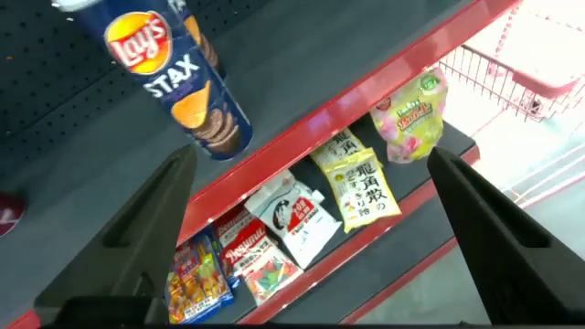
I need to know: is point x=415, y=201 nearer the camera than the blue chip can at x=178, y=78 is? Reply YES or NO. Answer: NO
